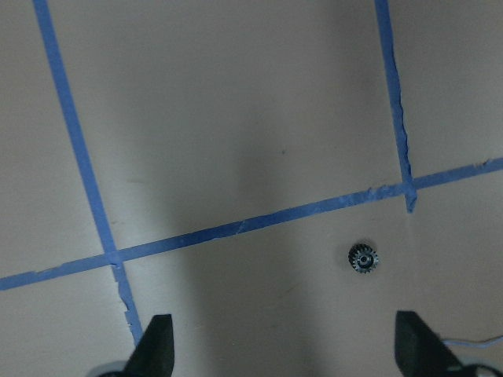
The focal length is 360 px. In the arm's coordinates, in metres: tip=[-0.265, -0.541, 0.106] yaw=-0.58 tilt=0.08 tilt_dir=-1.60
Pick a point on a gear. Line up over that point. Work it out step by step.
Gear: at (364, 259)
Where the gripper would land: (264, 241)
Offset right in the picture ≈ 0.076 m
Offset up in the picture ≈ -0.016 m
Picture right, in the arm's axes = (cos(yaw), sin(yaw)) = (cos(-0.58), sin(-0.58)) = (0.836, -0.548)
Picture up, in the arm's axes = (-sin(yaw), cos(yaw)) = (0.548, 0.836)
Move = offset right * picture right + offset up * picture up = 0.076 * (0.836, -0.548) + (-0.016) * (0.548, 0.836) = (0.055, -0.055) m
New position = tip + move = (-0.265, -0.541) + (0.055, -0.055) = (-0.210, -0.596) m
Length of the move = sqrt(0.055^2 + (-0.055)^2) = 0.078 m
Lined up before the move (within 0.02 m)? 0.078 >= 0.02, so no
